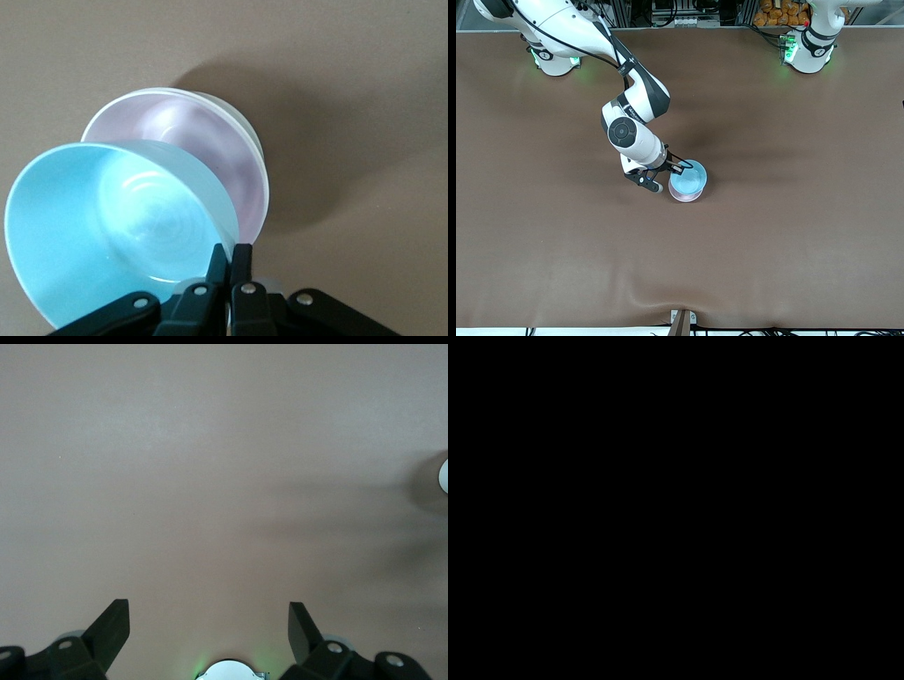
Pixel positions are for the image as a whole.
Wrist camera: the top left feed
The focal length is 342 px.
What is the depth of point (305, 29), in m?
0.207
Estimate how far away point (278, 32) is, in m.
0.211
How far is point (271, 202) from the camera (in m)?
0.241
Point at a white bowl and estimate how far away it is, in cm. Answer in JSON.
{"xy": [254, 139], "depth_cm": 22.2}
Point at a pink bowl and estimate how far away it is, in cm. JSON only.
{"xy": [201, 137], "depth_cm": 22.3}
